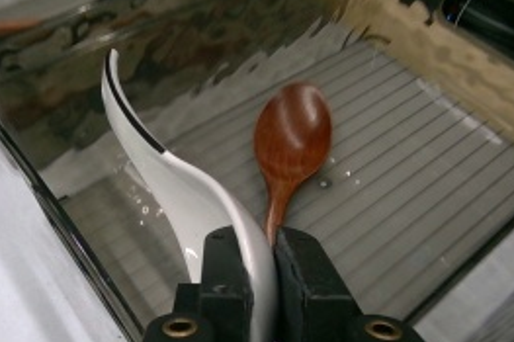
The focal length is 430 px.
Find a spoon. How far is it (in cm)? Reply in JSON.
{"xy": [294, 126], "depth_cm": 21.8}
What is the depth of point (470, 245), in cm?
21.2
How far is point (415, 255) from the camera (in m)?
0.21
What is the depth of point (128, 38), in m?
0.20
